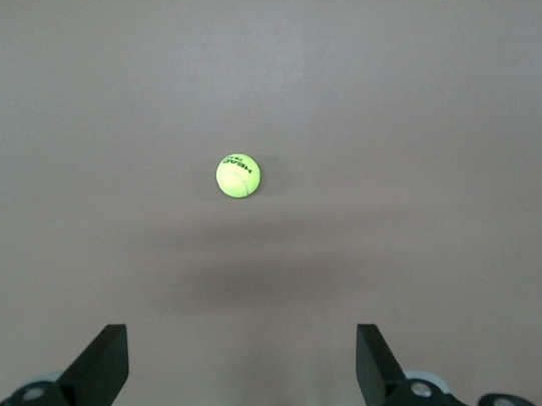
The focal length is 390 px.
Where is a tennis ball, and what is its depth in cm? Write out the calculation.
Position in the image: (238, 171)
Edges: (216, 175), (259, 175)
Span in pixels = 259 - 216 = 43 px
Actual span ~ 6.4 cm
Depth = focal length * actual span / span in pixels = 390 * 6.4 / 43 = 58.0 cm
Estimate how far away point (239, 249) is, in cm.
64.4
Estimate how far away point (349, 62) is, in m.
0.598
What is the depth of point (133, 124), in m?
0.615
